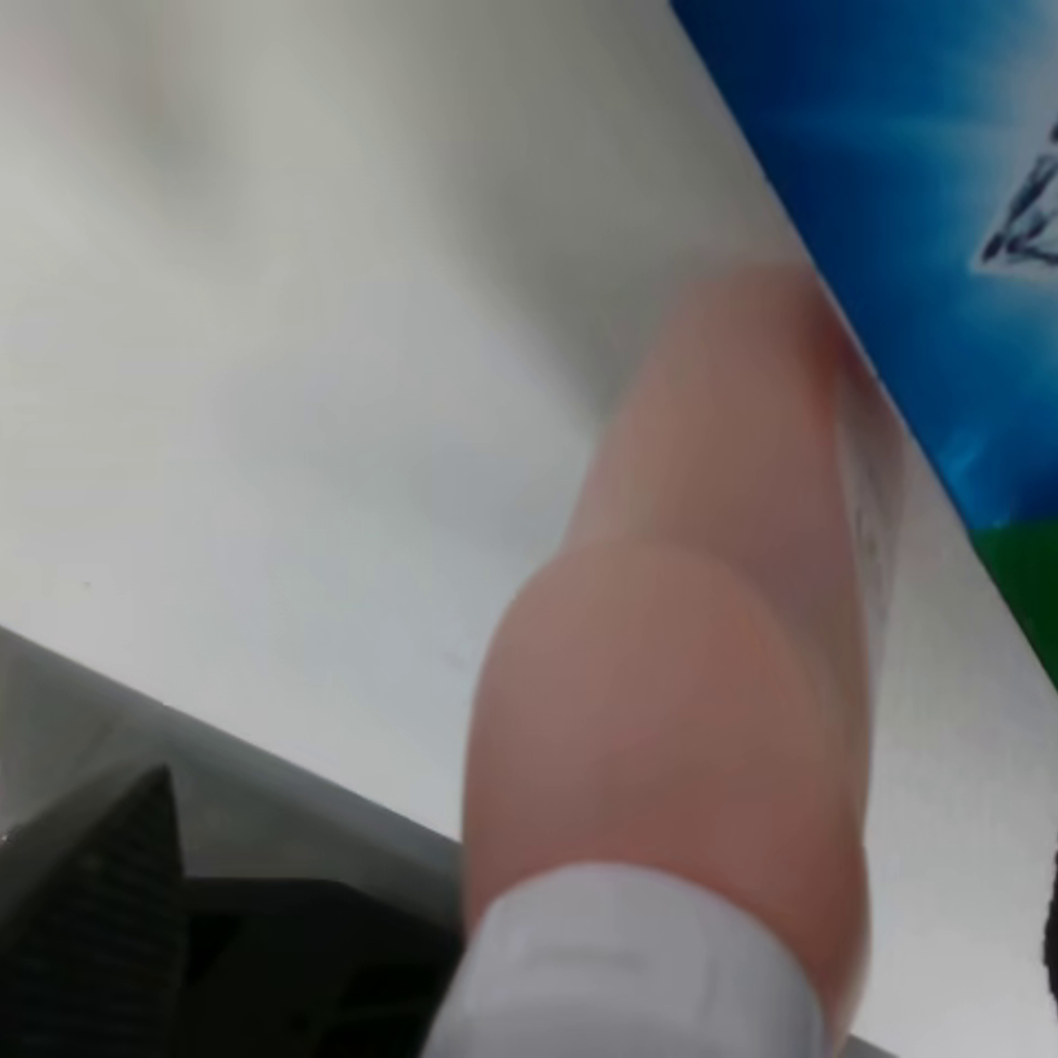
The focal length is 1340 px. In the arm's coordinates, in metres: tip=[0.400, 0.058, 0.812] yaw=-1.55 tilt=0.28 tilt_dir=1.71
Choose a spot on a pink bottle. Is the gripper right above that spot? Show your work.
Pink bottle: pixel (697, 662)
Where the gripper would land: (739, 531)
Gap right in the picture ≈ 0.008 m (measured parallel to the ground, though from here the point appears left of the landing spot)
Gap up in the picture ≈ 0.027 m (measured parallel to the ground, though from here the point appears below the landing spot)
Picture right, in the arm's axes = (cos(yaw), sin(yaw)) = (cos(-1.55), sin(-1.55)) = (0.021, -1.000)
Picture up, in the arm's axes = (-sin(yaw), cos(yaw)) = (1.000, 0.021)
Move = gap right × picture right + gap up × picture up = 0.008 × (0.021, -1.000) + 0.027 × (1.000, 0.021) = (0.027, -0.007) m
Target = tip + move = (0.400, 0.058) + (0.027, -0.007) = (0.427, 0.051) m
Distance to move = √(0.027² + (-0.007)²) = 0.028 m
Lined up (within 0.02 m)? 0.028 ≥ 0.02, so no
